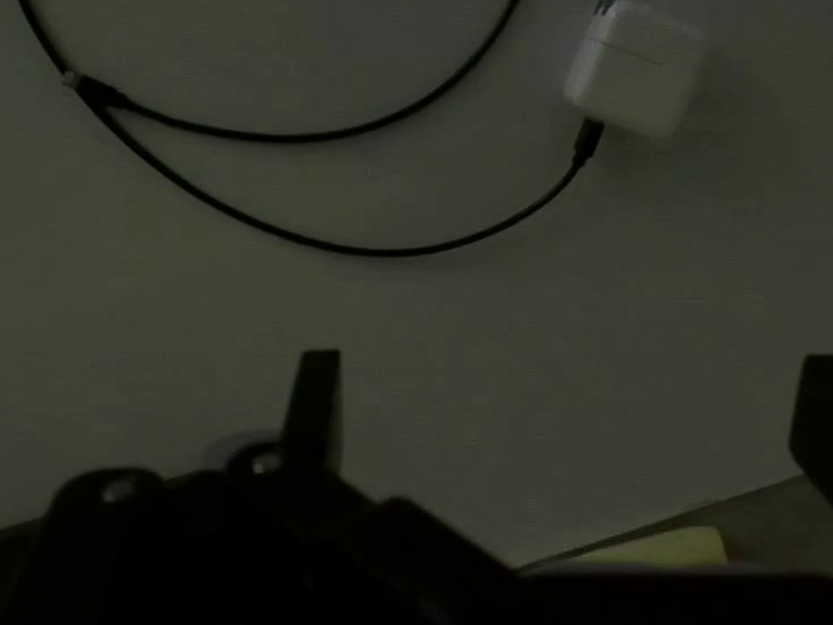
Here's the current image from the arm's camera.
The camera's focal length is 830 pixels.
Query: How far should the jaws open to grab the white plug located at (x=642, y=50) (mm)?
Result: roughly 47 millimetres
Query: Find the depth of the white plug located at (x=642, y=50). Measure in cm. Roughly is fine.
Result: roughly 33 centimetres
